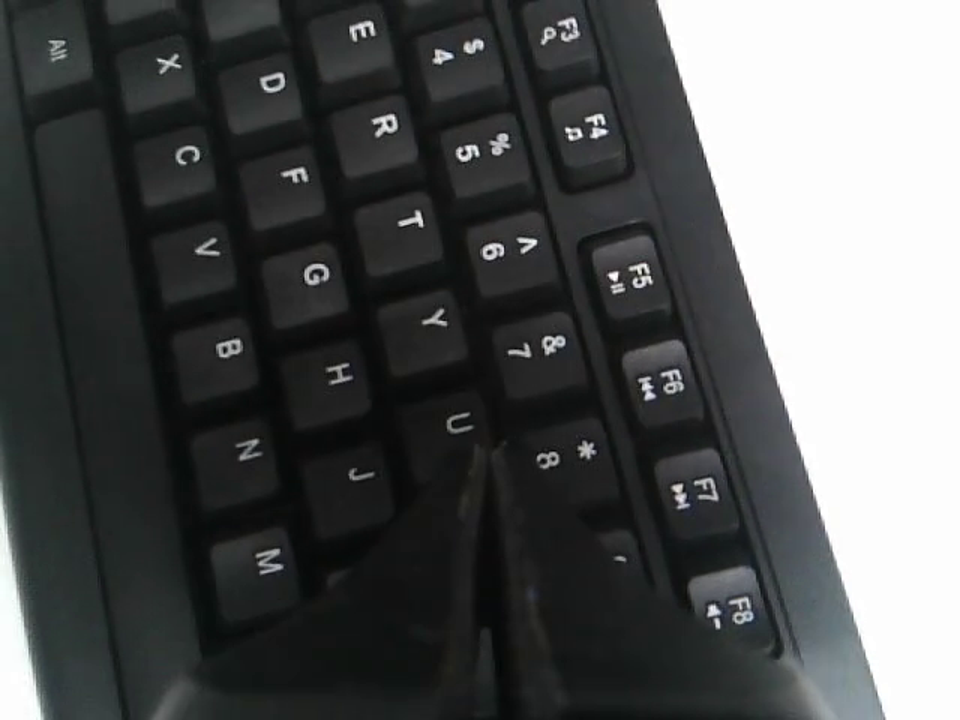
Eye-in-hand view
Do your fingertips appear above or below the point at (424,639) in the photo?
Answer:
The fingertips appear above the point at (424,639) in the photo.
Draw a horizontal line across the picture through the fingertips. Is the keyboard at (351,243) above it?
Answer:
Yes.
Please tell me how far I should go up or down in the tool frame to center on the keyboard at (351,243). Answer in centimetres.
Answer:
Move 4.1 centimetres up.
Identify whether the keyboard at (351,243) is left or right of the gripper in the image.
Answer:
Going by the photo, left.
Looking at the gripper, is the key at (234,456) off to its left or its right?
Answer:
My answer: left.
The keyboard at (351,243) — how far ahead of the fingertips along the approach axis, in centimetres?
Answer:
Approximately 3.3 centimetres.
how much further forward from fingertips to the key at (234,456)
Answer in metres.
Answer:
Roughly 0.015 metres.
